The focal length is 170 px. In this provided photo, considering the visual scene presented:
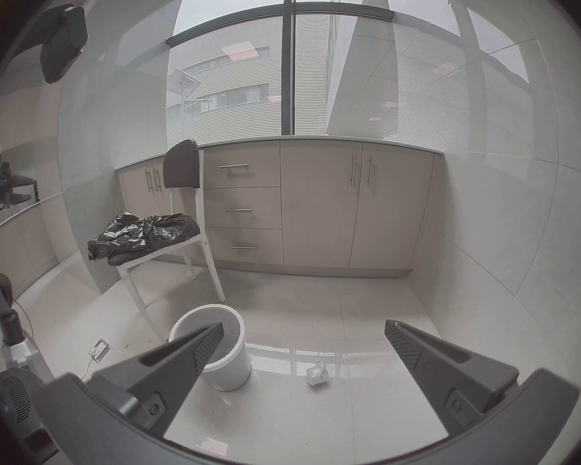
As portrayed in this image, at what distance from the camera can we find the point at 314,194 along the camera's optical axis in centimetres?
80.4

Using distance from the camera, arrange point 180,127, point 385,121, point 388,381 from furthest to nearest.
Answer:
point 180,127
point 385,121
point 388,381

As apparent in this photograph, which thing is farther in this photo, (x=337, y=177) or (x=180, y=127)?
(x=180, y=127)

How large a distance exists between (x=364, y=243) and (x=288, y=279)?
19.78 inches

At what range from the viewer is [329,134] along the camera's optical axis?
1.115m

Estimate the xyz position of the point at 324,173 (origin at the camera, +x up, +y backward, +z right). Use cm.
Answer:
(27.5, -75.8, 15.5)

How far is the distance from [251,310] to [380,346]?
2.042 feet

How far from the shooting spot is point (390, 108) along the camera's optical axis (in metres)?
0.982

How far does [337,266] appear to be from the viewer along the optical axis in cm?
94.0

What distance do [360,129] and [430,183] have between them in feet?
2.195

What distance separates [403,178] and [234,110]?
126.7 centimetres

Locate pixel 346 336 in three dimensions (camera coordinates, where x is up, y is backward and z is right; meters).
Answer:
(-0.451, -0.644, 0.240)

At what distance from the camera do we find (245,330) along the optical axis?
0.697 m

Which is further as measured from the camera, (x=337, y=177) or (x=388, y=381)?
(x=337, y=177)

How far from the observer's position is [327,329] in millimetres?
685

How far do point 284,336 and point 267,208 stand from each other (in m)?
0.615

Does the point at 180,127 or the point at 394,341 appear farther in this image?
the point at 180,127

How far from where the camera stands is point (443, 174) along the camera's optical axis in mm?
611

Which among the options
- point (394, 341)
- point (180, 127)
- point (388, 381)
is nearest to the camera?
point (394, 341)

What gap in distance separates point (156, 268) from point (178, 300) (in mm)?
501

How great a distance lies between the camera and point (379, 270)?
0.971 m

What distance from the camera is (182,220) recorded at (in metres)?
0.664

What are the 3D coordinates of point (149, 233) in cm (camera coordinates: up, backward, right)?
(-0.1, -51.4, -50.8)
